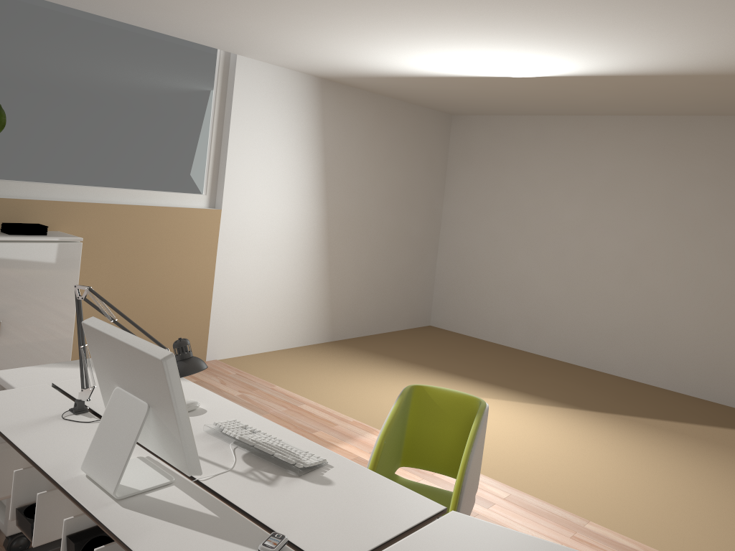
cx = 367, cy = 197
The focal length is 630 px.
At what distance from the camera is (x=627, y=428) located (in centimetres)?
481

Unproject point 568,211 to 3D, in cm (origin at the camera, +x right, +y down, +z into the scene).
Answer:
(216, 15, 679)

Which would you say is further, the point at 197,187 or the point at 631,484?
the point at 197,187

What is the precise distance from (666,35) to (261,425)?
293cm

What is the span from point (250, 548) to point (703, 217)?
560cm

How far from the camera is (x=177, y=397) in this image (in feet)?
5.48

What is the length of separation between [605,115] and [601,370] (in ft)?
8.63

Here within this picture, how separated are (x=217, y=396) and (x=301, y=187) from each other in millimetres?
3555

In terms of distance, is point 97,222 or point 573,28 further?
point 97,222

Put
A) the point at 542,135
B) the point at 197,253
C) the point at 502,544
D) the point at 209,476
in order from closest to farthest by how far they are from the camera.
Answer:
the point at 502,544, the point at 209,476, the point at 197,253, the point at 542,135

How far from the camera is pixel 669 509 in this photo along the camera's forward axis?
3.53 metres

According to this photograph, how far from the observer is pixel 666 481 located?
3913mm

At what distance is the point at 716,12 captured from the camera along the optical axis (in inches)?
120

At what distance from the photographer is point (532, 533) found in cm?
312

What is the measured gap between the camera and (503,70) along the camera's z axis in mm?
4887

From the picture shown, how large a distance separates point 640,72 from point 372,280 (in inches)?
142

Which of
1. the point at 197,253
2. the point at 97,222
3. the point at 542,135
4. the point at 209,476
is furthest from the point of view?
the point at 542,135

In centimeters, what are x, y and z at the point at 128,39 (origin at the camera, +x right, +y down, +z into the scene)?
(-179, -118, 474)

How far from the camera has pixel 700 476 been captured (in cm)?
404

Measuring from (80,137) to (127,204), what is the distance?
1.96ft

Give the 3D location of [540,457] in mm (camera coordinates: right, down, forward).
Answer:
(1114, 1678, 4076)

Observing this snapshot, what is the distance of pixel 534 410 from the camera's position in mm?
5021

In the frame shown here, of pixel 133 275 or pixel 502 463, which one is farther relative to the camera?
pixel 133 275
